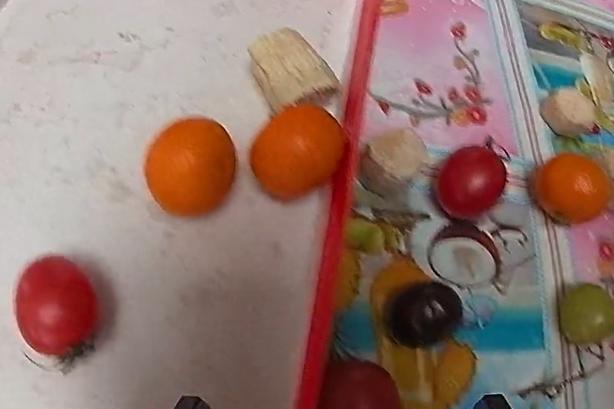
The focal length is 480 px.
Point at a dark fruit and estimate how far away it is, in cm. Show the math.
Position in the image: (424, 313)
Opposite edges: (386, 321), (462, 308)
Span in pixels = sqrt((462 - 386)^2 + (321 - 308)^2) = 77 px
Real span ≈ 2.8 cm
Distance from the camera = focal length * real span / span in pixels = 480 * 2.8 / 77 = 17.5 cm
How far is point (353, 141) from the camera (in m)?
0.173
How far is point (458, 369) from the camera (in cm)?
18.8
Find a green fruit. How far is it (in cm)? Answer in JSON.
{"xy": [589, 309], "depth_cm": 18.5}
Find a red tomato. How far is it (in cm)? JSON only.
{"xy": [58, 305], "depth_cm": 13.3}
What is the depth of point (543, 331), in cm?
19.9
